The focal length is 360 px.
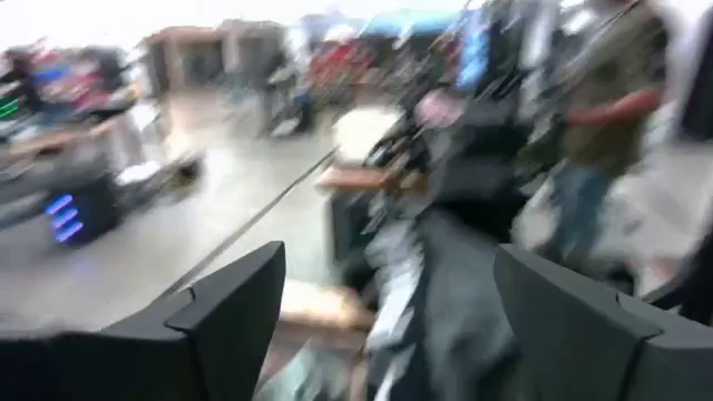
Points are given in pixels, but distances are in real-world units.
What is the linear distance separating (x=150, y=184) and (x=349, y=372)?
164.93 inches

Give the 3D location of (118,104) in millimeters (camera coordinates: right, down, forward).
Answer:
(-2564, -1064, 3814)

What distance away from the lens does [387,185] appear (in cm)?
176.6

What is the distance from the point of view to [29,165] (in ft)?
10.298

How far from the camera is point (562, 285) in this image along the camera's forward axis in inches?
3.07

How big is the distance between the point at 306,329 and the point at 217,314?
0.761 m

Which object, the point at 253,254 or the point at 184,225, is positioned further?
the point at 184,225

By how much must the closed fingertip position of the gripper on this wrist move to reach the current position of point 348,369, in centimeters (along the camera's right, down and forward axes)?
(-2.7, 25.0, 47.5)

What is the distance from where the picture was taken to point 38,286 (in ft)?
8.343

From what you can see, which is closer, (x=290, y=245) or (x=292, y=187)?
(x=290, y=245)

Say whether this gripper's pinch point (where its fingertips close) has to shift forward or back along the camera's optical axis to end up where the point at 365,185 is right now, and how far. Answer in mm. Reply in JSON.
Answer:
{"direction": "forward", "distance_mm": 1656}

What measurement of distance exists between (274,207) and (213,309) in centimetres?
370.3

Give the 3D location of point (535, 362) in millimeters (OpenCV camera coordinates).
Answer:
(43, 39, 87)

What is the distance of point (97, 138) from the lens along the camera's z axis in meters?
3.489

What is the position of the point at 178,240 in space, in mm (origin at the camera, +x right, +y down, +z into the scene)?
(-1564, 315, 3122)

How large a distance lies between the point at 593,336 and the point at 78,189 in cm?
379.8

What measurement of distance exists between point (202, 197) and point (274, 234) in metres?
1.360

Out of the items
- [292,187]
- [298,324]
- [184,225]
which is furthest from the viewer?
[292,187]

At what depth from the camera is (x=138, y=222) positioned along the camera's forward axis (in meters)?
3.481

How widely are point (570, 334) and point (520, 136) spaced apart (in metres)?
0.240

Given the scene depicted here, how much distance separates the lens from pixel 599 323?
6.7 centimetres

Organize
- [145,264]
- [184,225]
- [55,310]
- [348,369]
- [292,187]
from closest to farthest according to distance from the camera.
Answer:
[348,369] < [55,310] < [145,264] < [184,225] < [292,187]

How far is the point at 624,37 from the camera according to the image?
152.6cm

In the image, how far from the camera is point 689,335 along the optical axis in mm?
58

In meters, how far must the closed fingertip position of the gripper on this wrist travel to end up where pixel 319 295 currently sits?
0.829

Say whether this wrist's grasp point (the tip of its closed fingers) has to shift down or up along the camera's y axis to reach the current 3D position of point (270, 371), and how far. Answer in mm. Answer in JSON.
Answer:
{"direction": "down", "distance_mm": 296}
